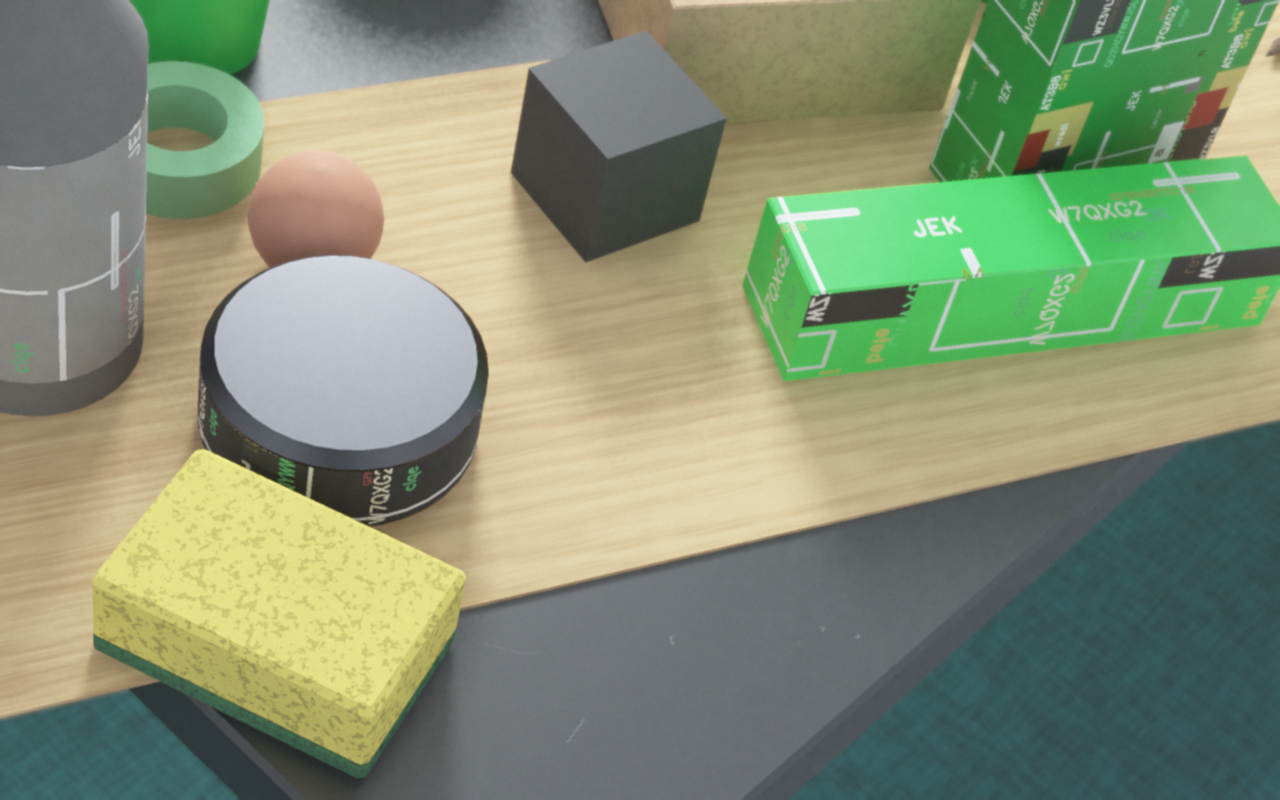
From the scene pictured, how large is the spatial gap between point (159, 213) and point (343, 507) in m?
0.14

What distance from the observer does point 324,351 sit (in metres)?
0.69

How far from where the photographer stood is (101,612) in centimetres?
63.4

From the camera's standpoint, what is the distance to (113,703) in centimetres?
167.3

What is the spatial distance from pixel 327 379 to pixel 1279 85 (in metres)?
0.42

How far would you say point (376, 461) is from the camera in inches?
26.32

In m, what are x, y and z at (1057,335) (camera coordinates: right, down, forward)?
(0.140, -0.022, 0.785)

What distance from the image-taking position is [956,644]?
2.401 ft

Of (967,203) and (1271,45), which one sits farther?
(1271,45)

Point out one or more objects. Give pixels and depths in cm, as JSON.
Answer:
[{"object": "ball", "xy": [315, 209], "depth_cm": 72.3}]

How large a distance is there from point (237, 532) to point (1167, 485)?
4.774ft

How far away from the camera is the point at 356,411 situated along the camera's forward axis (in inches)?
26.62

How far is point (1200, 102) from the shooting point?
0.82 metres

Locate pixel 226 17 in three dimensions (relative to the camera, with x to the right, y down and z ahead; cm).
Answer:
(-13.9, -12.9, 79.0)

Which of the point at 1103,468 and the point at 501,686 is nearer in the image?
the point at 501,686

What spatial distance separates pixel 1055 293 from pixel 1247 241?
0.07 metres

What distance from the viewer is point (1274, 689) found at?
186.1 cm

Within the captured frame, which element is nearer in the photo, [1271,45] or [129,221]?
[129,221]
